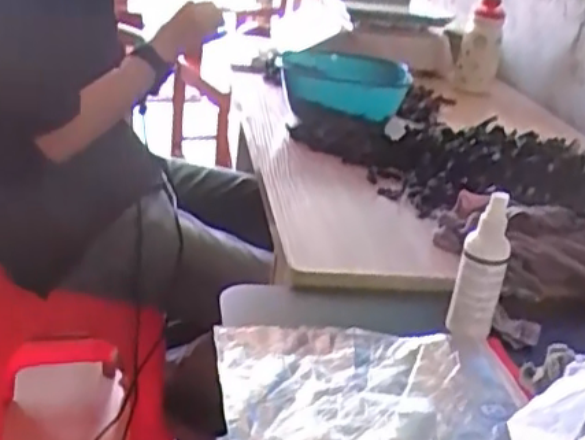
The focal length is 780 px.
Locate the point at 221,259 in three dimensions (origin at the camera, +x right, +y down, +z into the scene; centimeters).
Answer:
(-11.2, 6.2, 121.7)

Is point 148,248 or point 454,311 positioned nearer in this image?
point 454,311

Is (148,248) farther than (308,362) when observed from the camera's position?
Yes

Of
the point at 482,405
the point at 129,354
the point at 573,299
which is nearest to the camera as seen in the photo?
the point at 482,405

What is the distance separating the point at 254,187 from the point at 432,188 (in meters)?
0.574

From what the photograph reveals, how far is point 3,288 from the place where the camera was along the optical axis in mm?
1214

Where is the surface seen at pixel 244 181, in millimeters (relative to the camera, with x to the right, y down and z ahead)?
(-92, -73, 1482)

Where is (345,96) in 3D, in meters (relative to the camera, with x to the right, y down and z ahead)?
(0.079, -0.183, 1.155)

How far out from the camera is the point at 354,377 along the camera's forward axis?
611 millimetres

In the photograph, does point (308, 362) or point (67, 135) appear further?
point (67, 135)

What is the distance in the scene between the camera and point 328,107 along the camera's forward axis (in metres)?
1.137

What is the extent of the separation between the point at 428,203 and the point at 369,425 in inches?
17.90

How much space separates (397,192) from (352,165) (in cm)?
8.0

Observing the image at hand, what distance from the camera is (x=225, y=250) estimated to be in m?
1.194

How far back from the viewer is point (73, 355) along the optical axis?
1.612 meters

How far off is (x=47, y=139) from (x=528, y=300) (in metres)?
0.732

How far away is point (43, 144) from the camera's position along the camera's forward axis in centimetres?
114.5

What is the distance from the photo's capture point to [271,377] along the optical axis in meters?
0.600

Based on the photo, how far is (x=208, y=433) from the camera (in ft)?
4.783

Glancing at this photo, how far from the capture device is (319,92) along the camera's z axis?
113.0cm

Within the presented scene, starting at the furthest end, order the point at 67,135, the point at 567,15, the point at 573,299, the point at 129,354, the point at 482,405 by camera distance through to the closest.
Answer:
1. the point at 567,15
2. the point at 129,354
3. the point at 67,135
4. the point at 573,299
5. the point at 482,405

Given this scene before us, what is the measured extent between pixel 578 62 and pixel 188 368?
0.923 m

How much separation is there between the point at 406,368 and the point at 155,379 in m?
0.873
